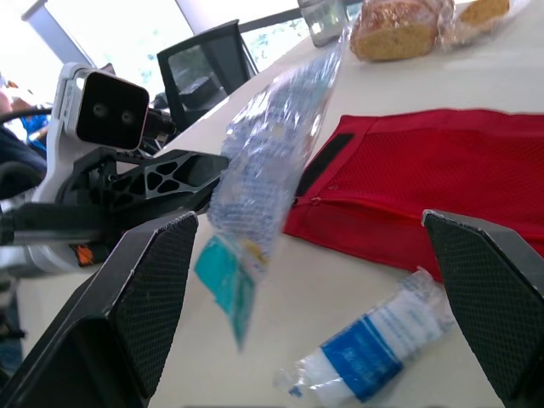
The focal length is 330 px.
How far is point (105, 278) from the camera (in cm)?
6.3
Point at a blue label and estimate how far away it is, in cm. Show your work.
Position in the image: (359, 354)
Opposite edges: (340, 375), (384, 343)
Size in the image = √((384 − 340)² + (375 − 343)²) = 54 px
True size ≈ 3.1 cm
Distance = focal length × true size ÷ size in the image = 330 × 3.1 ÷ 54 = 18.9 cm
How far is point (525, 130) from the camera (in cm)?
26.9
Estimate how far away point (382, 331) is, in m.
0.19
